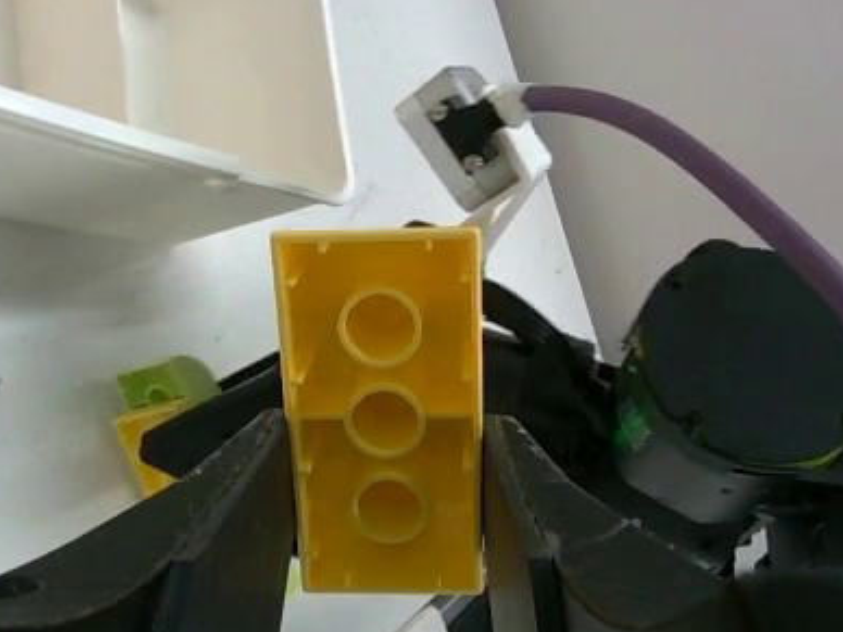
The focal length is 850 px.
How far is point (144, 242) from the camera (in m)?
0.364
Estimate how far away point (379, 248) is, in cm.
13.4
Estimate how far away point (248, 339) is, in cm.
40.5
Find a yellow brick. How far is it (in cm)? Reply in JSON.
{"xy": [379, 305], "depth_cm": 13.7}
